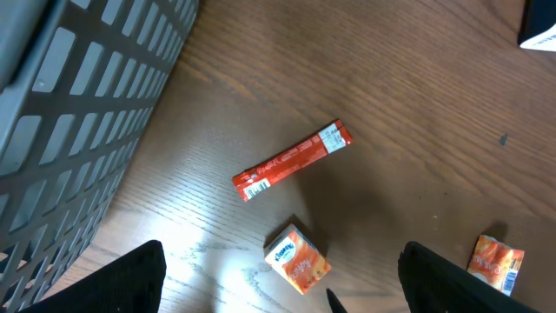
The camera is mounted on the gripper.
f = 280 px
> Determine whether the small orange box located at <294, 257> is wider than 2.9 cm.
yes
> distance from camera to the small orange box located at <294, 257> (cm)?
35.6 cm
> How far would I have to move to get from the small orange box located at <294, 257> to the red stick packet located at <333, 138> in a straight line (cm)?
15.8 cm
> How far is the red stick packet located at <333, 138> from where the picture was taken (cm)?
35.8 cm
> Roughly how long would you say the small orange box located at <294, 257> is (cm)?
7.8 cm
